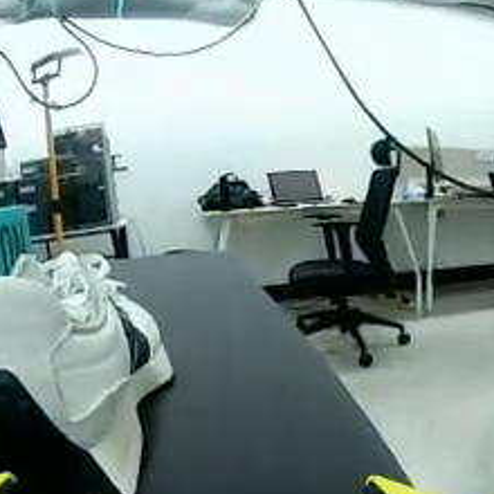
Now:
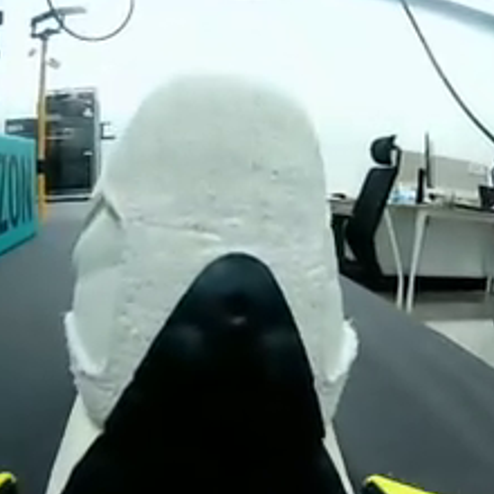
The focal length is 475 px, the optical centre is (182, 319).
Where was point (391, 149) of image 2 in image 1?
[390, 150]
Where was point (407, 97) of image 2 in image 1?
[408, 92]
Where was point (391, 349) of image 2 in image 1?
[261, 376]
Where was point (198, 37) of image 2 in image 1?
[194, 61]
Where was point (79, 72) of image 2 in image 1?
[84, 110]
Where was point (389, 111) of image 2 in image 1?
[394, 108]
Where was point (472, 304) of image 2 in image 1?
out of view
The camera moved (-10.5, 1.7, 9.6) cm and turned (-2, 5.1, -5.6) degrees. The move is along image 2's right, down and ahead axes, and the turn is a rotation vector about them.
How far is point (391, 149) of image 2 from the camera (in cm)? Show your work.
Match in image 1: (390, 150)
Lens distortion: too large to triangulate
Estimated depth ≈ 216.6 cm
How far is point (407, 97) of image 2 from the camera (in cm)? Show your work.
Match in image 1: (408, 92)
Lens distortion: too large to triangulate
Estimated depth ≈ 294.3 cm
